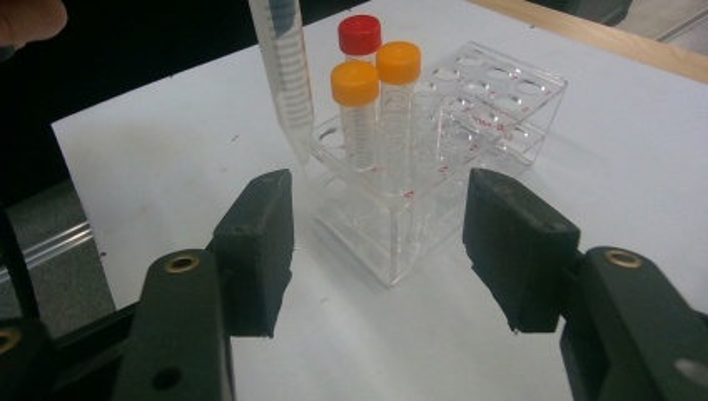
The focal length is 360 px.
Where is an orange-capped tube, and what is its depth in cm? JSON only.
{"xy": [354, 76], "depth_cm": 15.3}
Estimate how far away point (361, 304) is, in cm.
21.5
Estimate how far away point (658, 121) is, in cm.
30.2
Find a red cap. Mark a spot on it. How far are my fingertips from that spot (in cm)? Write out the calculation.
Where the fingertips would meet: pixel (382, 221), depth ≈ 11.2 cm
Red cap: pixel (359, 29), depth ≈ 17.0 cm
Forward = object depth − fingertip depth = 17.0 − 11.2 = 5.8 cm
Right of the fingertips ≈ -0.6 cm
Down from the fingertips ≈ -8.7 cm
Total distance = √(forward² + right² + down²) = √(5.8² + (-0.6)² + (-8.7)²) = 10.5 cm
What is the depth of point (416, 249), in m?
0.227
